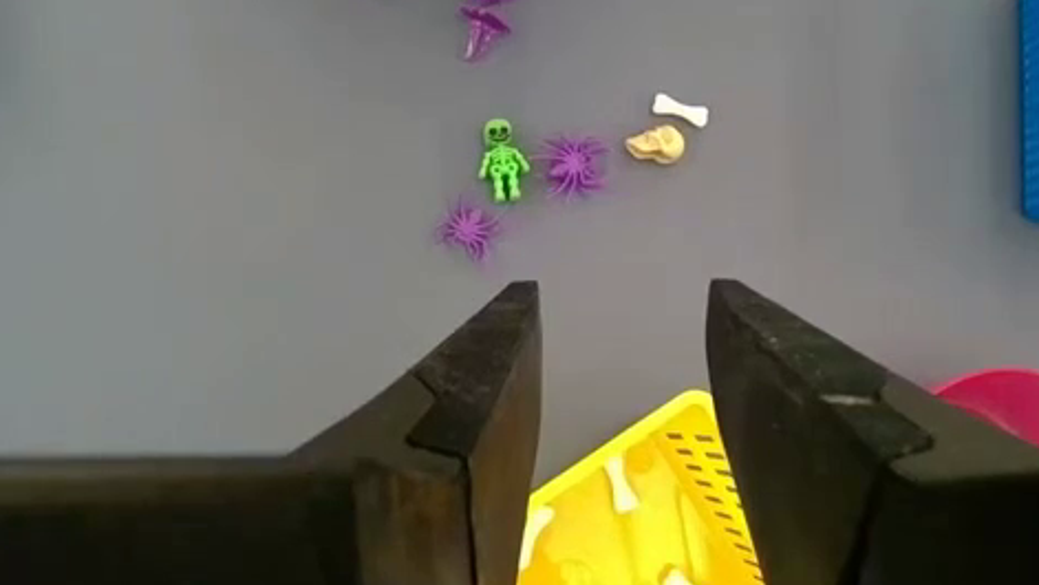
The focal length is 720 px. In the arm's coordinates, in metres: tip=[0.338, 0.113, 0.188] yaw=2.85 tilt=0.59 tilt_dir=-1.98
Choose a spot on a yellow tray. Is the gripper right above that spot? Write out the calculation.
Yellow tray: at (640, 500)
Where the gripper would land: (552, 348)
Offset right in the image ≈ 0.036 m
Offset up in the image ≈ -0.060 m
Image right, in the arm's axes = (cos(yaw), sin(yaw)) = (cos(2.85), sin(2.85)) = (-0.958, 0.287)
Image up, in the arm's axes = (-sin(yaw), cos(yaw)) = (-0.287, -0.958)
Move = offset right × image right + offset up × image up = 0.036 × (-0.958, 0.287) + (-0.060) × (-0.287, -0.958) = (-0.017, 0.068) m
New position = tip + move = (0.338, 0.113) + (-0.017, 0.068) = (0.321, 0.181) m
Distance to move = √((-0.017)² + 0.068²) = 0.070 m
Lined up (within 0.02 m)? 0.070 ≥ 0.02, so no
